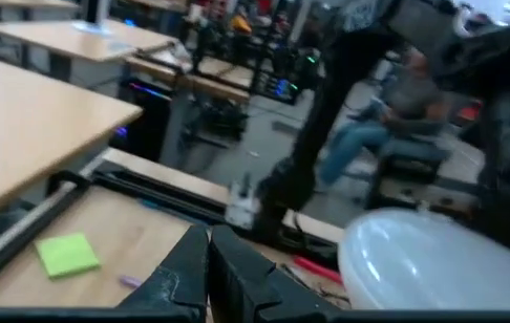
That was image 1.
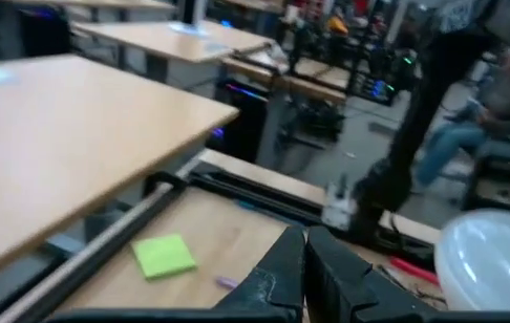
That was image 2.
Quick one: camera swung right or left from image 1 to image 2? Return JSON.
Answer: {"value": "left"}
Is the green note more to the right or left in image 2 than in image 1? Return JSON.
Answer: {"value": "right"}
